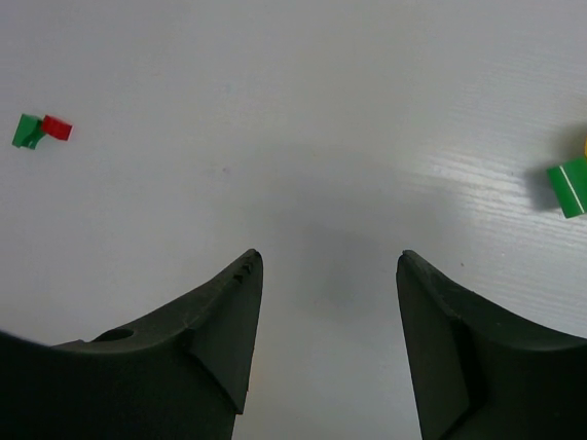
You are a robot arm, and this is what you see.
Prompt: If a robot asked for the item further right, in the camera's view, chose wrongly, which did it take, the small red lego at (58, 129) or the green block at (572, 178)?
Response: The small red lego.

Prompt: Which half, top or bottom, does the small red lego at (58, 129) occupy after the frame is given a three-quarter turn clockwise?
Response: Bottom.

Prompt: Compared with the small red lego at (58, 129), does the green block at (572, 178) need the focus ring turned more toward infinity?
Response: No.

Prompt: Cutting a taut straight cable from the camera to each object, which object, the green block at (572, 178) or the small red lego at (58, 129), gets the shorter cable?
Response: The green block.

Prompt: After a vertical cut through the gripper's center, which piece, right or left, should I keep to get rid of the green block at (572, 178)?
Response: Left.

